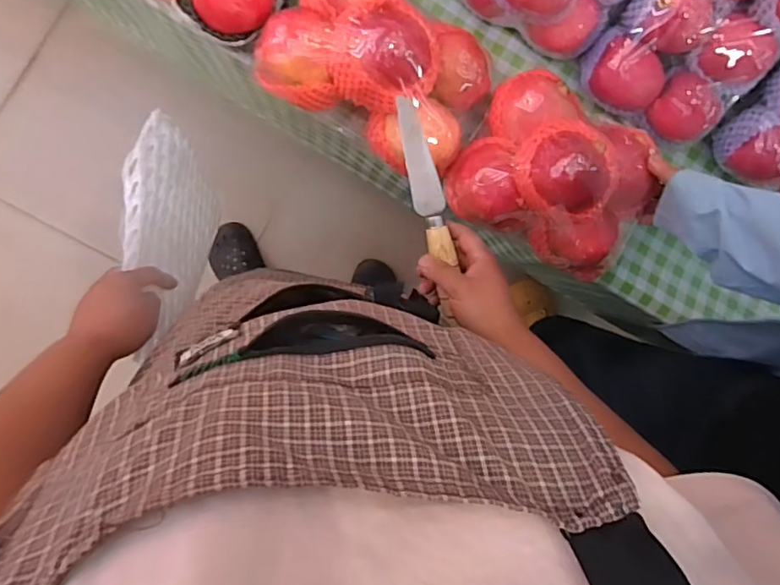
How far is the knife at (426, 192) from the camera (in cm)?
52.9
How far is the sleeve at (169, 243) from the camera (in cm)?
67.7
